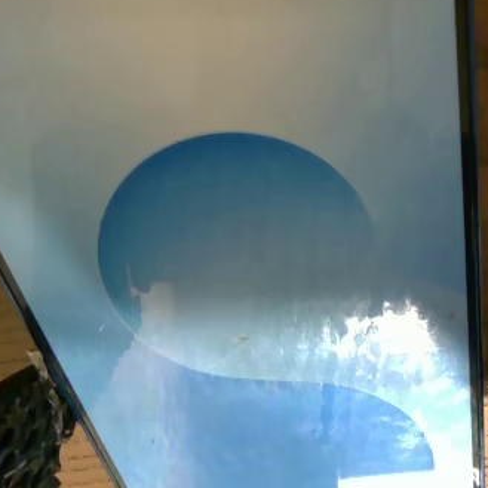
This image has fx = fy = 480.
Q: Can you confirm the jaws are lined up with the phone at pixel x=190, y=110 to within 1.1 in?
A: No.
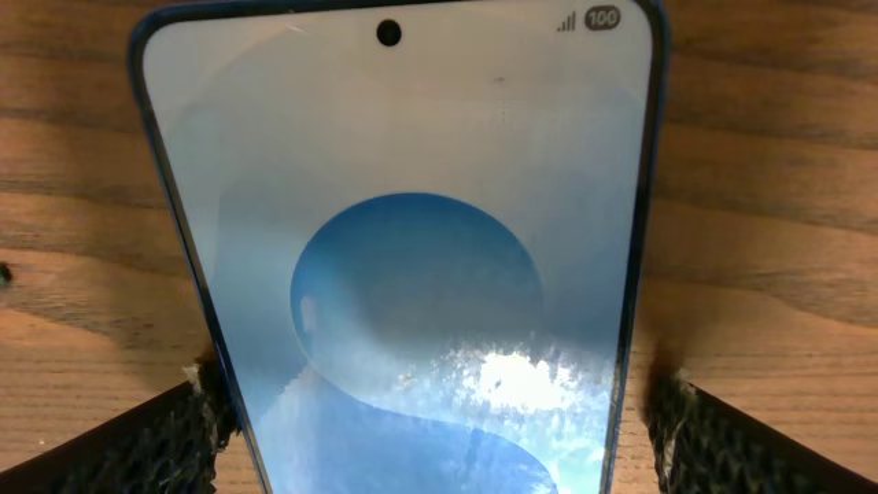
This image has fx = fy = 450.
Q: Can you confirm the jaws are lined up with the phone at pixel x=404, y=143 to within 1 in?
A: No.
